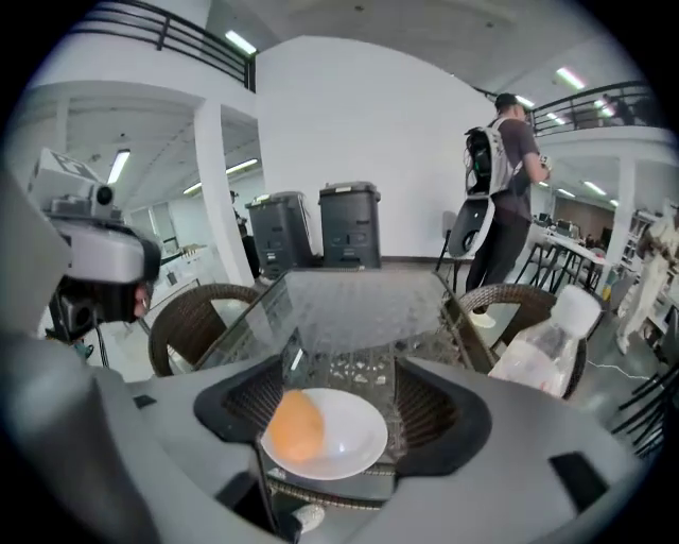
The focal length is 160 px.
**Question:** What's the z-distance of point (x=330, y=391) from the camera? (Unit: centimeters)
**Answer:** 21 cm

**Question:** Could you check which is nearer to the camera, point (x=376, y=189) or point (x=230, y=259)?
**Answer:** Point (x=376, y=189)

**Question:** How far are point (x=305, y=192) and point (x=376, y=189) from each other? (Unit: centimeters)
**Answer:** 111 cm

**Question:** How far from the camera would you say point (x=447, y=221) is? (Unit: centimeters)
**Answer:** 145 cm

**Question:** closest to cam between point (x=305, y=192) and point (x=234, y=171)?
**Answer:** Point (x=305, y=192)

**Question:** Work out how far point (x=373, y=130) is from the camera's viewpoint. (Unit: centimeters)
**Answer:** 149 cm

